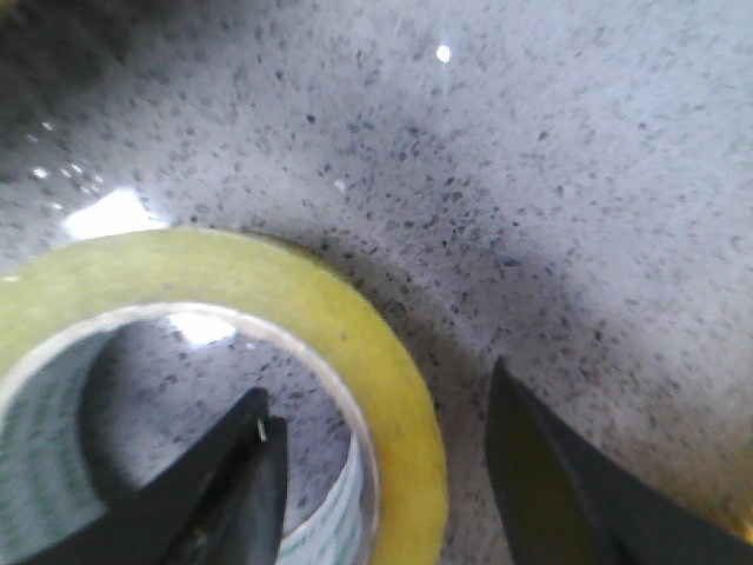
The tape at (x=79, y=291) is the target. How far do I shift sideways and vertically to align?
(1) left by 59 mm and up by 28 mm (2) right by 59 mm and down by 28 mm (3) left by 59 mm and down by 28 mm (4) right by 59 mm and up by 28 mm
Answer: 1
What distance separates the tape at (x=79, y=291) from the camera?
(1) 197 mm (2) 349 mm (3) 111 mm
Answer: 3
